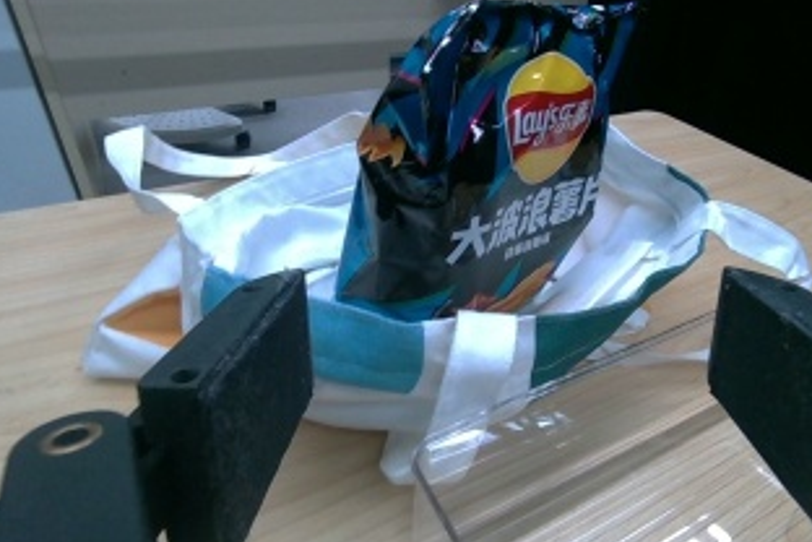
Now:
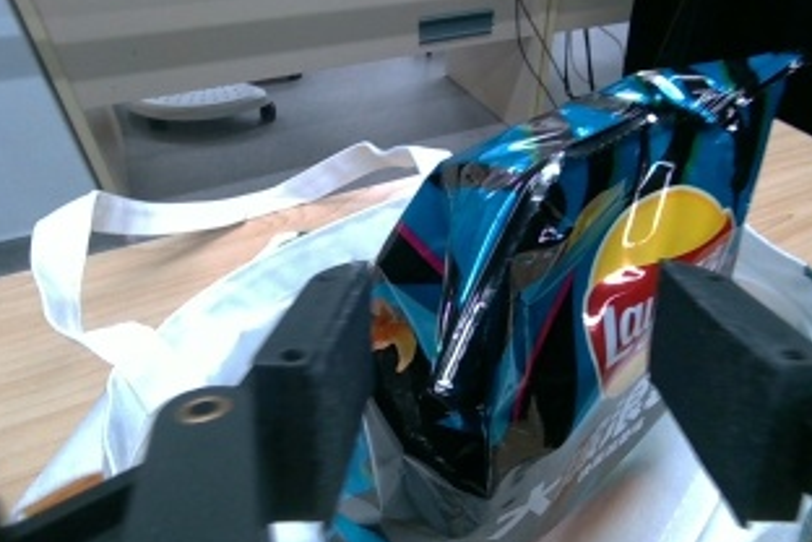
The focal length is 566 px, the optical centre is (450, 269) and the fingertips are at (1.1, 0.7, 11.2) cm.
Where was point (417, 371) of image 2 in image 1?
[406, 159]
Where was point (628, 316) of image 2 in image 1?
[527, 117]
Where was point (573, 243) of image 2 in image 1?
[494, 63]
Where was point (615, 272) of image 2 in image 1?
[521, 91]
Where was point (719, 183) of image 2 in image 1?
[584, 61]
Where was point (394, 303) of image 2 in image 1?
[391, 121]
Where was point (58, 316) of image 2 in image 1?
[132, 186]
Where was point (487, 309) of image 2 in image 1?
[438, 74]
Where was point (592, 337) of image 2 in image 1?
[507, 126]
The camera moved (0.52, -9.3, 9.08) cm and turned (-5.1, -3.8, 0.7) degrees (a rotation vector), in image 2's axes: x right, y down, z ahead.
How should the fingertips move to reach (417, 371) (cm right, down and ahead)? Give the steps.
In image 1: (406, 159)
Lens distortion: small
Without the rotation = (406, 159) rotated by (5.1, 3.8, -0.7) degrees = (441, 106)
Shift in y = 106 - 371 = -265 px
Pixels from centre = 106 - 269 = -163 px
Depth = (focal length * move down - pixels from centre * move ahead) / shift = (566 * (-9.3) - (-163) * 9.08) / (-265) = (-5263.8 - (-1480.04)) / (-265) = -3783.76 / (-265) = 14.3 cm
Right of the camera = (x - centre x) * depth / focal length = (417 - 450) * 14.3 / 566 = -0.8 cm
Down from the camera = (y - centre y) * depth / focal length = (371 - 269) * 14.3 / 566 = 2.6 cm
From the fingertips = (right, down, depth) - fingertips = (-0.8, 2.6, 14.3) - (1.1, 0.7, 11.2) = (-1.9, 1.9, 3.1) cm
Is that point where the fingertips would close? no
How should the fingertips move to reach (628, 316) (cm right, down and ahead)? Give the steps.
In image 1: (527, 117)
Lens distortion: small
Without the rotation = (527, 117) rotated by (5.1, 3.8, -0.7) degrees = (566, 58)
Shift in y = 58 - 316 = -258 px
Pixels from centre = 58 - 269 = -211 px
Depth = (focal length * move down - pixels from centre * move ahead) / shift = (566 * (-9.3) - (-211) * 9.08) / (-258) = (-5263.8 - (-1915.88)) / (-258) = -3347.92 / (-258) = 13.0 cm
Right of the camera = (x - centre x) * depth / focal length = (628 - 450) * 13.0 / 566 = 4.1 cm
Down from the camera = (y - centre y) * depth / focal length = (316 - 269) * 13.0 / 566 = 1.1 cm
From the fingertips = (right, down, depth) - fingertips = (4.1, 1.1, 13.0) - (1.1, 0.7, 11.2) = (3.0, 0.4, 1.8) cm
Is that point where the fingertips would close? maybe
